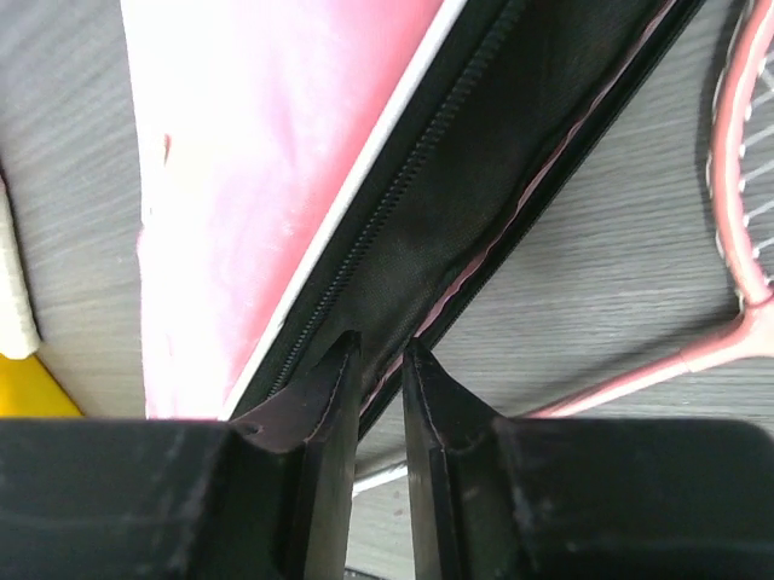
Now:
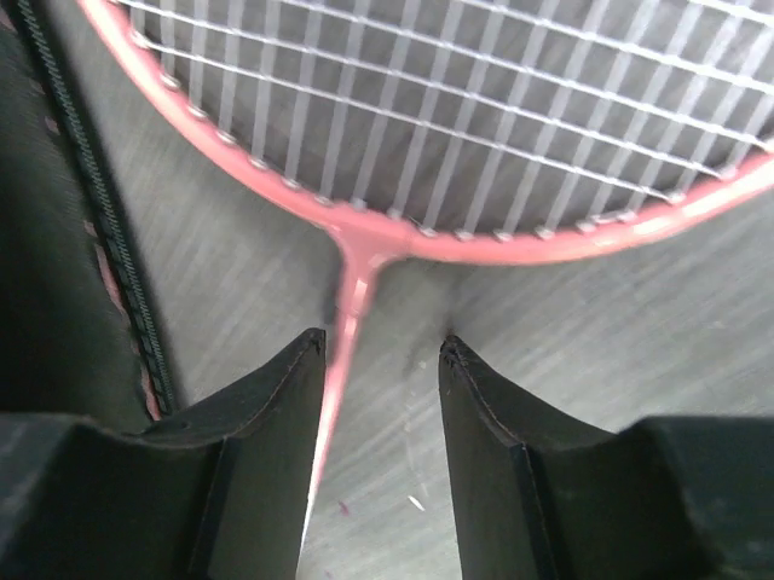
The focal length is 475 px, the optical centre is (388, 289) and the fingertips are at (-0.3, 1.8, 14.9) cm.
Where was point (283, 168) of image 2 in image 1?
[761, 239]
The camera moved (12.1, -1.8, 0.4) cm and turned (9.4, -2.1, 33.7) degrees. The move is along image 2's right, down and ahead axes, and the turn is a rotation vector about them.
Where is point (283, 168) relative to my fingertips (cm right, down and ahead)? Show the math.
Same point in image 1: (761, 239)
Lens distortion: small
With the camera's turn undone = (761, 239) rotated by (-9.4, 2.1, -33.7) degrees = (705, 112)
Shift in x = 705 - 283 = 422 px
Pixels from centre = 705 - 388 = 317 px
Depth = (focal length × move right - pixels from centre × move ahead) / shift = (475 × 12.1 - 317 × 0.4) / 422 = (5747.5 - 126.8) / 422 = 5620.7 / 422 = 13.3 cm
Right of the camera = (x - centre x) × depth / focal length = (283 - 388) × 13.3 / 475 = -2.9 cm
Down from the camera = (y - centre y) × depth / focal length = (168 - 289) × 13.3 / 475 = -3.4 cm
Offset = (right, down, depth) - fingertips = (-2.9, -3.4, 13.3) - (-0.3, 1.8, 14.9) = (-2.6, -5.2, -1.6) cm
Between the fingers? no
